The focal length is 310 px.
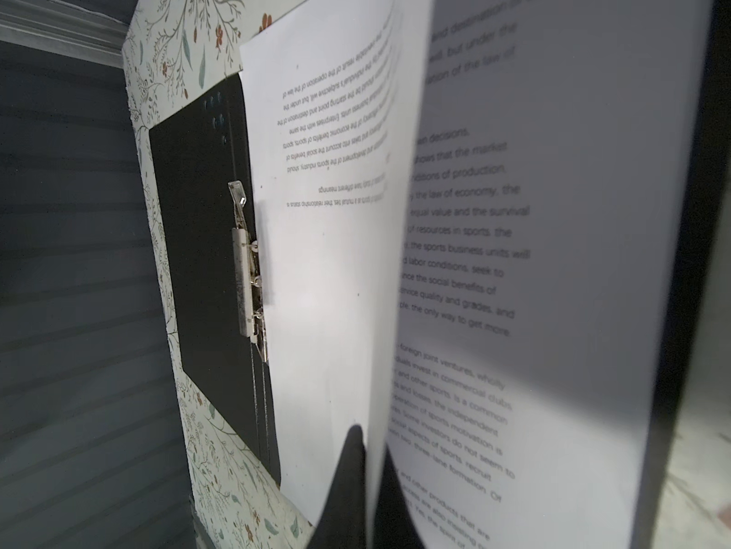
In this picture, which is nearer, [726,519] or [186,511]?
[726,519]

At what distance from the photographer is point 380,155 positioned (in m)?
0.136

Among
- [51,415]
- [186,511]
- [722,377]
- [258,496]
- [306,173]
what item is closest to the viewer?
[722,377]

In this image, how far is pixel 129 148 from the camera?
49.6cm

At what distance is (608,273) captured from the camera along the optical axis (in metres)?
0.085

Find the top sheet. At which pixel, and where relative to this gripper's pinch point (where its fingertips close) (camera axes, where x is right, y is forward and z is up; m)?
[333,266], offset (-0.017, 0.075, 0.053)

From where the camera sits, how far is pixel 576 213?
88 mm

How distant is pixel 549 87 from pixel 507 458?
0.387 ft

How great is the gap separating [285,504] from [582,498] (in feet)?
0.834

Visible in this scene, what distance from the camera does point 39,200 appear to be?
0.428 m

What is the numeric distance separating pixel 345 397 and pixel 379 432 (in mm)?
27

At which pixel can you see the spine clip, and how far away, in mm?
[248,285], 210 mm

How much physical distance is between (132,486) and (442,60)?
0.716 m

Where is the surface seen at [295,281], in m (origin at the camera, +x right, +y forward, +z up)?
(-0.045, 0.197, -0.004)

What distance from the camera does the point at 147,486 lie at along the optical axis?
0.542m

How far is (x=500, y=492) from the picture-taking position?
11.9cm

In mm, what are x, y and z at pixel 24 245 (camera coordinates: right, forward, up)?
(-465, 421, 37)

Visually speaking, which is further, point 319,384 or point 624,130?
point 319,384

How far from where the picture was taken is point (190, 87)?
0.279 metres
